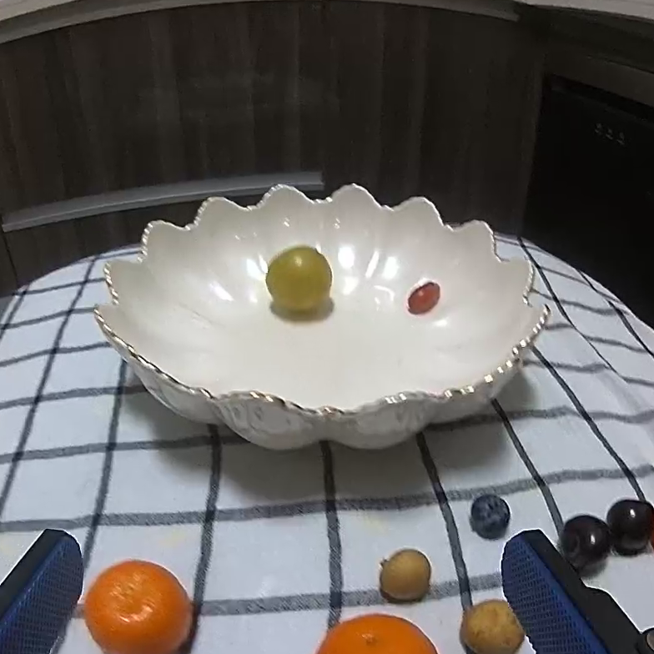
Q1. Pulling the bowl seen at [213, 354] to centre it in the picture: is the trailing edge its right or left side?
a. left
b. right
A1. a

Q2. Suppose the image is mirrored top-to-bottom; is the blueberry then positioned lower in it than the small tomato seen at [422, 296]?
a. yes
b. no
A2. b

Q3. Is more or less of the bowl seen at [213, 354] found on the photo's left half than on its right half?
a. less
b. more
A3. b

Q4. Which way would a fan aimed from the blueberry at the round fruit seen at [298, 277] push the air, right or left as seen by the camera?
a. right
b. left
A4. b

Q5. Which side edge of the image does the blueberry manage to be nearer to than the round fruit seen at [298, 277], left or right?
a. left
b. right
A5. b

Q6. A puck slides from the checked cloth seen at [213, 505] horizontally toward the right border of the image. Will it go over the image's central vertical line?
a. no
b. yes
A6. b

